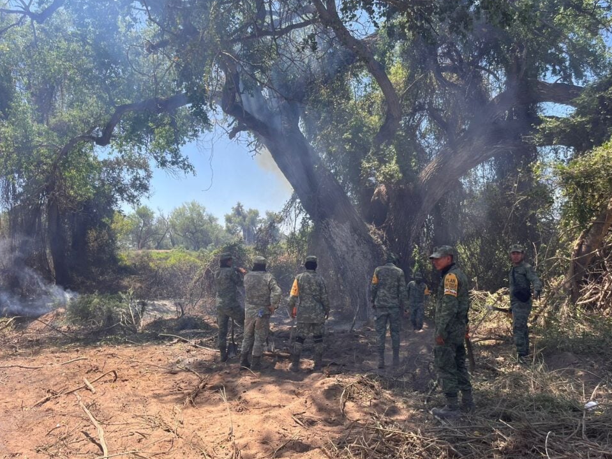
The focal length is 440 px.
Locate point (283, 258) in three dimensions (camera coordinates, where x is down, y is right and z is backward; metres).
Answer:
(1.05, -0.79, -15.62)

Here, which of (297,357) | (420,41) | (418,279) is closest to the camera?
(297,357)

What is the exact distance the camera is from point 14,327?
11789 mm

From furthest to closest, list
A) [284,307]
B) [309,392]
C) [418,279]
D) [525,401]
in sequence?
[284,307] > [418,279] > [309,392] > [525,401]

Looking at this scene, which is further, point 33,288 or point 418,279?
point 33,288

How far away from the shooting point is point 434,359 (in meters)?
4.70

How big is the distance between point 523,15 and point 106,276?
17.0 m

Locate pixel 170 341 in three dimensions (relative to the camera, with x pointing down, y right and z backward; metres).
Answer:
(2.47, -2.99, -9.72)

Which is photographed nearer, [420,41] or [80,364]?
[80,364]

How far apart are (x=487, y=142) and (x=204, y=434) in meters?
9.86

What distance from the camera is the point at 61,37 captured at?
39.5ft

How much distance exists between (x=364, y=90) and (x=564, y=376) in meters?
10.6

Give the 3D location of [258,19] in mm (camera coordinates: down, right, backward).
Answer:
(-4294, -963, -8902)

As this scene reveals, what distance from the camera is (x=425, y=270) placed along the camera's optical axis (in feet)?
43.9

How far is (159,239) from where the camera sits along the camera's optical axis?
44.2 m

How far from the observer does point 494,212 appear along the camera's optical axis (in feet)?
40.8

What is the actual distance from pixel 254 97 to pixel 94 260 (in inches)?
438

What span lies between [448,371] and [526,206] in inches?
332

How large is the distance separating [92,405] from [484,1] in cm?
776

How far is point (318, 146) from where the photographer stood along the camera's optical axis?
1366 centimetres

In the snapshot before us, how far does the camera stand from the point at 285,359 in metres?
7.50

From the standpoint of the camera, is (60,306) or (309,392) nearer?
(309,392)

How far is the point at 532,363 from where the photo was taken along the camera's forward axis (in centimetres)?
591
